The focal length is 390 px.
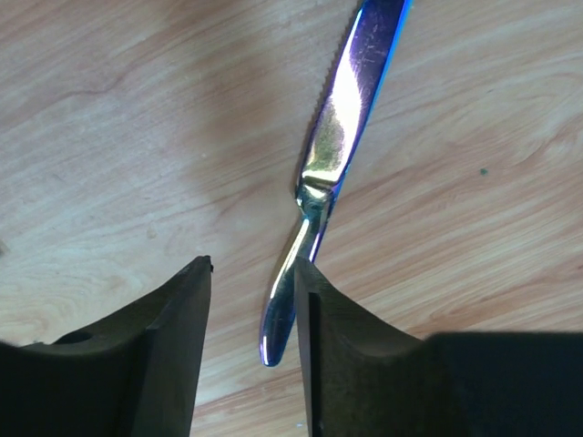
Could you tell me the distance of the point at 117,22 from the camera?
128mm

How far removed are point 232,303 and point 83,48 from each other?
12.9cm

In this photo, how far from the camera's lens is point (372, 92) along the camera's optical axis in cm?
14.9

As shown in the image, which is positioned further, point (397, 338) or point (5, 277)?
point (5, 277)

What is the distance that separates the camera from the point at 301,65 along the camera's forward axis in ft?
0.47

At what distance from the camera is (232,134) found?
153 mm

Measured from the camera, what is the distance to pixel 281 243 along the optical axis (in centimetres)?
18.2

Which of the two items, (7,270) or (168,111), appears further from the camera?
(7,270)

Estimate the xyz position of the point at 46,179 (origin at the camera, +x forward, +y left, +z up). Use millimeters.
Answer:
(152, 99, 16)

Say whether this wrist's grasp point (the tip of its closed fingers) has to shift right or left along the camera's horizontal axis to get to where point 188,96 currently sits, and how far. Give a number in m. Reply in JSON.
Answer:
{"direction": "left", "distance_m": 0.024}

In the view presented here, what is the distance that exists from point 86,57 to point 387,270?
15.9 centimetres

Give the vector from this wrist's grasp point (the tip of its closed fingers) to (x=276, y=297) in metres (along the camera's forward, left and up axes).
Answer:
(0.046, -0.007, -0.020)

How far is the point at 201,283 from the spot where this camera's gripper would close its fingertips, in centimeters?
2.9

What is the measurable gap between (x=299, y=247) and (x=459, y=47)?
0.336 feet

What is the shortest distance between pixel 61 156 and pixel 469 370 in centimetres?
16.1

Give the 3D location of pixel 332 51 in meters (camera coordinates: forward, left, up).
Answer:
(0.142, -0.014, 0.060)

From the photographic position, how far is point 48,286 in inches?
7.04

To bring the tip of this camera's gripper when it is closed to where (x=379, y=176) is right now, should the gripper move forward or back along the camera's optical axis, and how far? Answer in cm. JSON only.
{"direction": "forward", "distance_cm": 2.1}

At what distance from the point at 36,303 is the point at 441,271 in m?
0.20

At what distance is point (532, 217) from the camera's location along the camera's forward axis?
19.0 centimetres

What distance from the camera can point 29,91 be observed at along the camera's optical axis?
13.5 cm

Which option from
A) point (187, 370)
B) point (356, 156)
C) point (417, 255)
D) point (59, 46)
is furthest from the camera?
point (417, 255)

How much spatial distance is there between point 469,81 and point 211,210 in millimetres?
115

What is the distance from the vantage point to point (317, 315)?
91 millimetres

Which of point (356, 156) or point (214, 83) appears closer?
point (214, 83)

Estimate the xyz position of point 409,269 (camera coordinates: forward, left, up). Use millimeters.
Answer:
(199, -58, -26)

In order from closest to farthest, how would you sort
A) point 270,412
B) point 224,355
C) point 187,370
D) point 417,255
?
point 187,370
point 417,255
point 224,355
point 270,412
